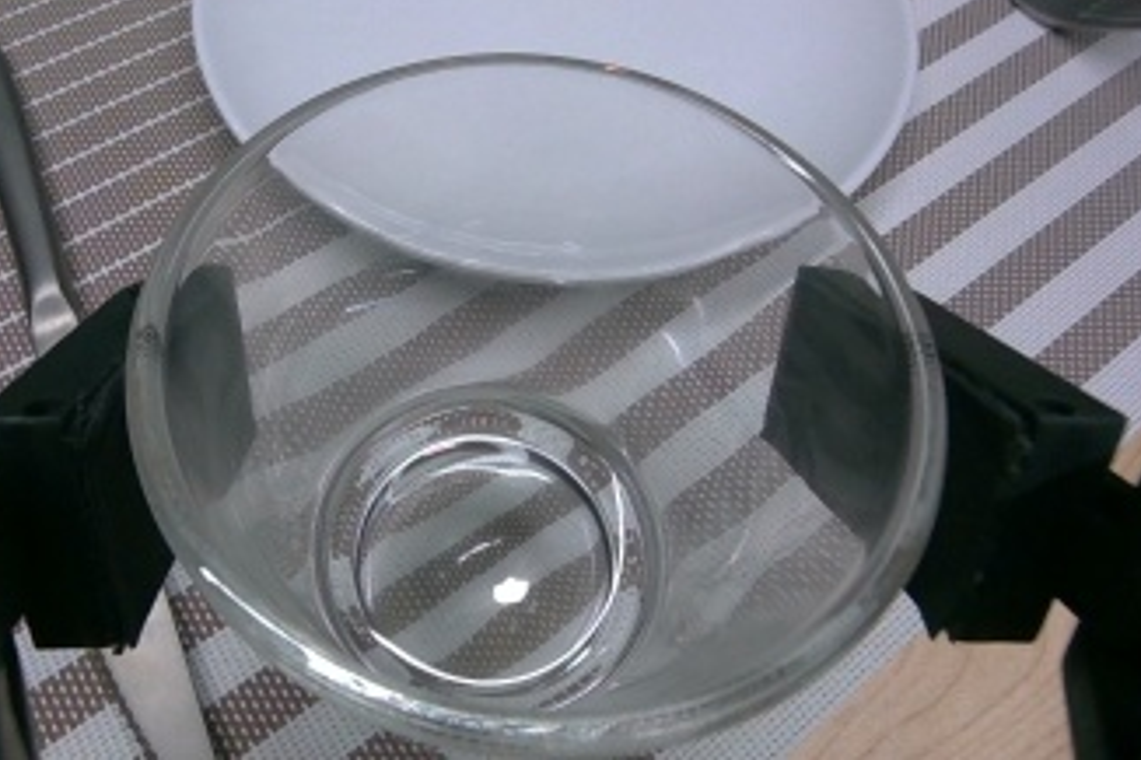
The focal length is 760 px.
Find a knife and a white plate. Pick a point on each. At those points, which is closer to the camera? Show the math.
Knife: at (148, 667), depth ≈ 14.9 cm
White plate: at (747, 8), depth ≈ 22.4 cm
Compare the depths: 14.9 < 22.4
Answer: knife
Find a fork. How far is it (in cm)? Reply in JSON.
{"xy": [1065, 5], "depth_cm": 23.3}
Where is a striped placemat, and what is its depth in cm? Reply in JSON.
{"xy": [1034, 190], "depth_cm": 20.5}
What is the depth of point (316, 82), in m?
0.21
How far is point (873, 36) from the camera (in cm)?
20.8
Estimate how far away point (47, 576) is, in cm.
7.5
